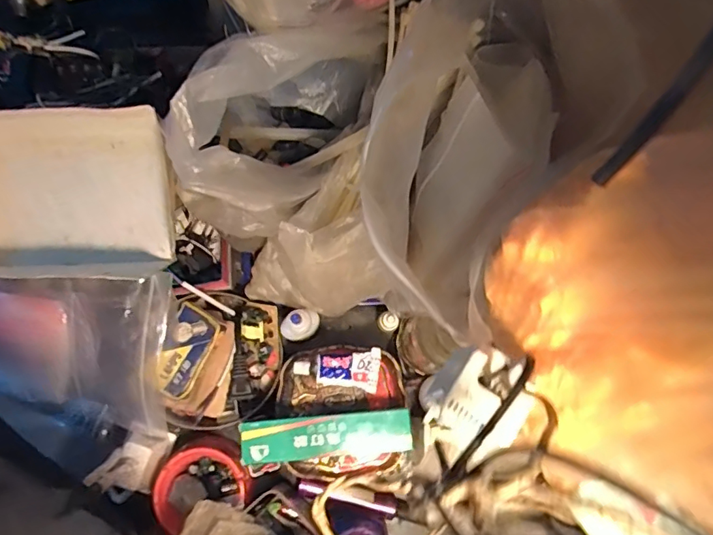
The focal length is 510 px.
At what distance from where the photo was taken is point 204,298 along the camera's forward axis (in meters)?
0.496

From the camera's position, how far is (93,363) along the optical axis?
48.2cm

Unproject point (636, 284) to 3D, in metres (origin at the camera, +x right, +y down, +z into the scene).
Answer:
(0.112, 0.007, 0.203)

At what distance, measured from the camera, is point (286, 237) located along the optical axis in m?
0.327

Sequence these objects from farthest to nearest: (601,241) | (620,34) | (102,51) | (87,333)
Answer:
(102,51) → (87,333) → (620,34) → (601,241)

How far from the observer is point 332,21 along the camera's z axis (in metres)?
0.322

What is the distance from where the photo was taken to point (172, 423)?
19.43 inches

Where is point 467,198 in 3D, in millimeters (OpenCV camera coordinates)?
(69, -43, 320)

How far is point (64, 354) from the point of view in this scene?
1.554 ft

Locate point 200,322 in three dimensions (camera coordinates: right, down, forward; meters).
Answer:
(-0.147, 0.052, 0.482)

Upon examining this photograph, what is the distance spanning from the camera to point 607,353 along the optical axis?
206 mm

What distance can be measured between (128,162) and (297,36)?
202 mm

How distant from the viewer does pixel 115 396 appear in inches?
19.84

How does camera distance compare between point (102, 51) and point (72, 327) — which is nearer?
point (72, 327)

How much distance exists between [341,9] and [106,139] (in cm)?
24.5

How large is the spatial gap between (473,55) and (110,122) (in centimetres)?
29.2

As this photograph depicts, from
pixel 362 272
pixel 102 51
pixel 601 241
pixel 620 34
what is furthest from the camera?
pixel 102 51

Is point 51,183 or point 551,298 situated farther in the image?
point 51,183

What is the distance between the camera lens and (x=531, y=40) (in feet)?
1.033

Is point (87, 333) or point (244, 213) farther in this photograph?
point (87, 333)

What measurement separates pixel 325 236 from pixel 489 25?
6.45 inches

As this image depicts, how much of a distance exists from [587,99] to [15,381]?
523 mm

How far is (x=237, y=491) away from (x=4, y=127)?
365 mm
